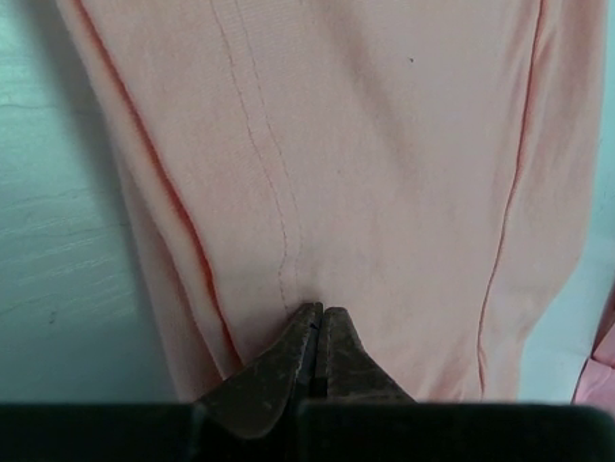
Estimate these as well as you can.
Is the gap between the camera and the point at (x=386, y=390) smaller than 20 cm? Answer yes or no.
Yes
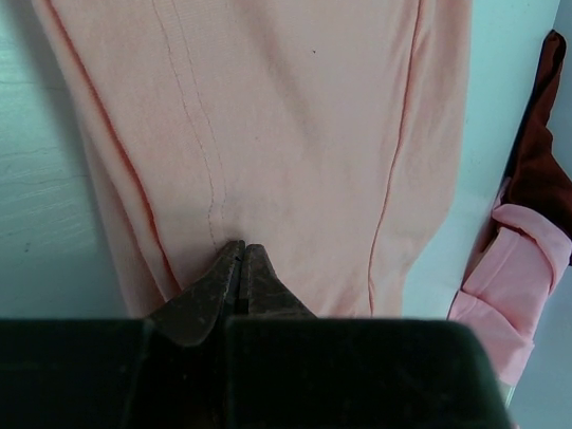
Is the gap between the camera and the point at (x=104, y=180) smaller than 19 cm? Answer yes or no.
Yes
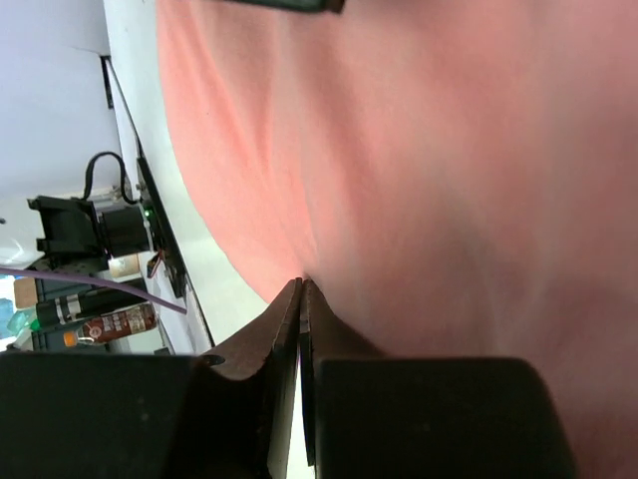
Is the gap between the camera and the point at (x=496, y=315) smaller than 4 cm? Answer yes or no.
No
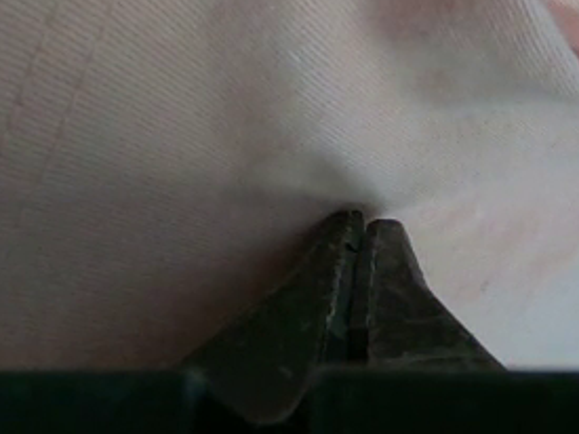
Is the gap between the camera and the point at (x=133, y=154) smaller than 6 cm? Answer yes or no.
No
